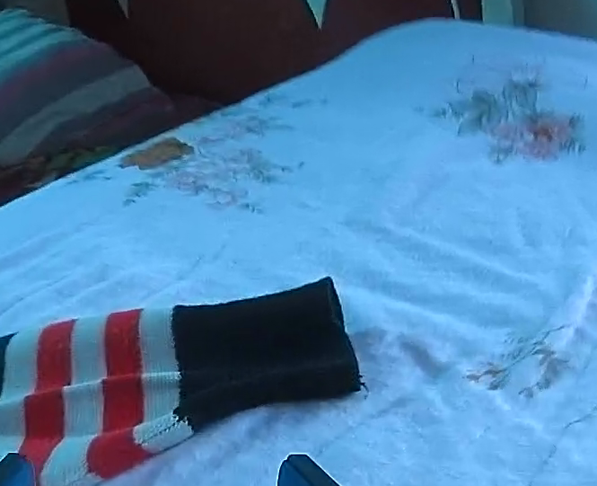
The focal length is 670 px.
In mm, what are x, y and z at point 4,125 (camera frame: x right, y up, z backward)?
(-567, 242, -1214)

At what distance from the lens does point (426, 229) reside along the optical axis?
396mm

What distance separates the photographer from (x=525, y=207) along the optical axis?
1.330ft

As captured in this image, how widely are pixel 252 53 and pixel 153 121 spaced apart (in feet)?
0.826

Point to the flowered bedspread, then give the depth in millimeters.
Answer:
(563, 243), 366 millimeters

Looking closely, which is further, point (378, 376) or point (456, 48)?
point (456, 48)

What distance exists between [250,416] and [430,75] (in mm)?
422

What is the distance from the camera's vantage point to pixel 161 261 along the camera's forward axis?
39.9 cm

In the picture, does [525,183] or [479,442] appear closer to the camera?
[479,442]

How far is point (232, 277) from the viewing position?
14.76 inches

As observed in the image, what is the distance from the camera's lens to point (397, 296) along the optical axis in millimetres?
344

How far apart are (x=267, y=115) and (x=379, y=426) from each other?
396 mm

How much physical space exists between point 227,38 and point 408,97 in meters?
0.912

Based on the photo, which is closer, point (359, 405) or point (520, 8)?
point (359, 405)

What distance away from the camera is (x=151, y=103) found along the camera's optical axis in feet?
4.405

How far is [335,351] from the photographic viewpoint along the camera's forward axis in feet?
0.967

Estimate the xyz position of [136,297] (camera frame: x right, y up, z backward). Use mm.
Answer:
(-89, -30, -364)

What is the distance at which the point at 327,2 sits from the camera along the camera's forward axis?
3.777ft
